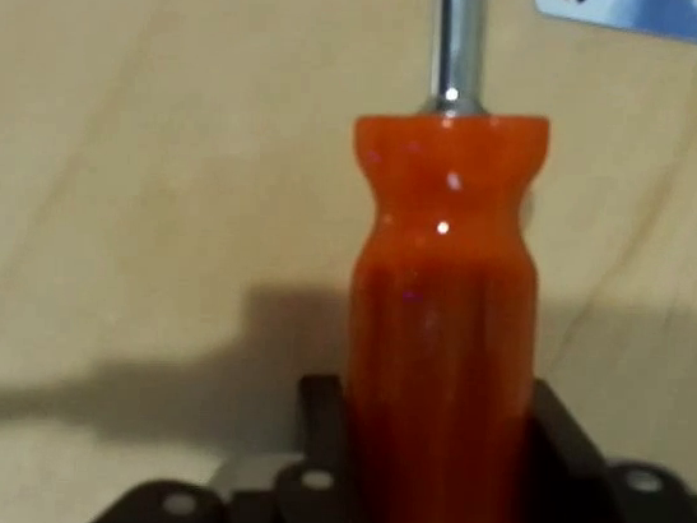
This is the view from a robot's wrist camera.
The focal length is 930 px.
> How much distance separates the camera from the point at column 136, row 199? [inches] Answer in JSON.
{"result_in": 6.1}
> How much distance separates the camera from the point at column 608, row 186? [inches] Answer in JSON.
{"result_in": 8.2}
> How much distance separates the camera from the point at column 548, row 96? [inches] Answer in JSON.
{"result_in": 7.9}
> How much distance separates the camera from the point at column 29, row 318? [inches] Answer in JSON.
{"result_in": 5.8}
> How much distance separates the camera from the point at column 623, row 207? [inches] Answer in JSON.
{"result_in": 8.3}
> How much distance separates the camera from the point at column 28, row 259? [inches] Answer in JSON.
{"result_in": 5.8}
